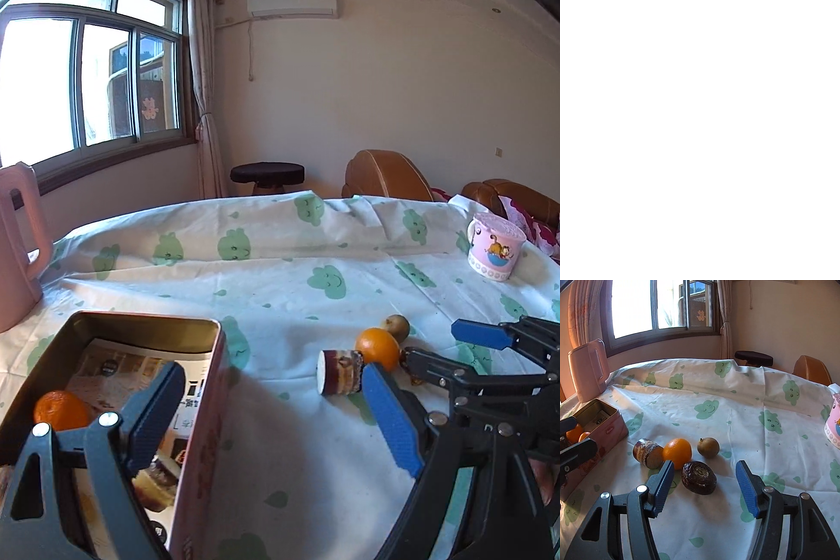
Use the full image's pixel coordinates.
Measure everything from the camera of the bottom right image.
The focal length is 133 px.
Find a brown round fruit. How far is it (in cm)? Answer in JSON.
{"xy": [708, 447], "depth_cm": 16.0}
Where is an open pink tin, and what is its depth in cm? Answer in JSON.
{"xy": [616, 418], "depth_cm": 17.9}
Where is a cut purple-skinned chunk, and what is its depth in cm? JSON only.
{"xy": [648, 453], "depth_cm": 14.0}
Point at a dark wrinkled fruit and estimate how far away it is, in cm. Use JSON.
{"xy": [699, 480], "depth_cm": 12.2}
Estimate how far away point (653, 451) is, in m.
0.14
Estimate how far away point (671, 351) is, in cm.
132.5
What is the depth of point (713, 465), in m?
0.16
